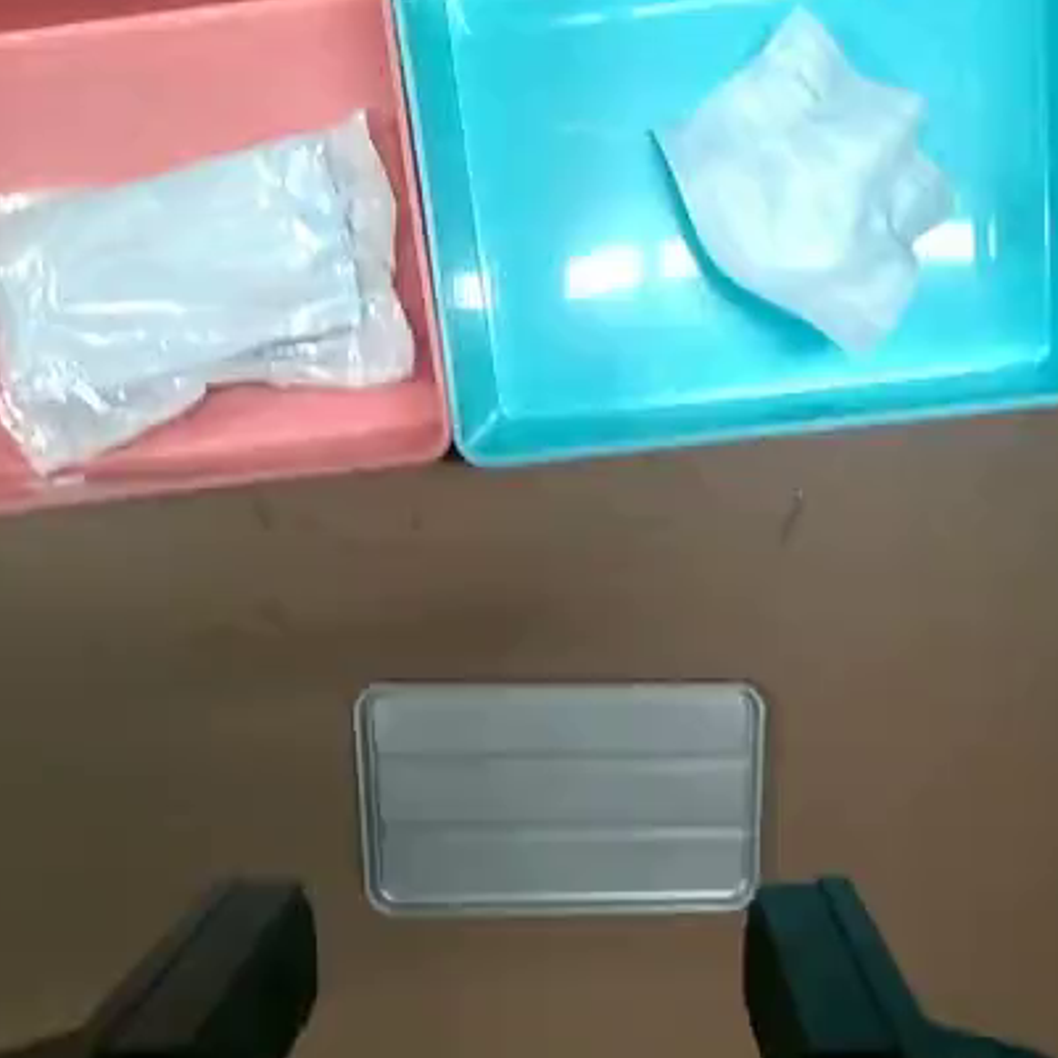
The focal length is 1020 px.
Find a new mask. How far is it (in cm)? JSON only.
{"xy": [183, 280], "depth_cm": 52.0}
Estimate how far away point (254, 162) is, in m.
0.515
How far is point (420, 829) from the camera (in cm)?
61.5
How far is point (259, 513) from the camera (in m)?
0.574
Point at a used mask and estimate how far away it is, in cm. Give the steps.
Location: (803, 175)
Endpoints: (707, 97), (916, 261)
Size in pixels = sqrt((916 - 707)^2 + (261 - 97)^2) = 266 px
True size: about 13.4 cm
Distance from the camera = focal length * true size / size in pixels = 1020 * 13.4 / 266 = 51.4 cm
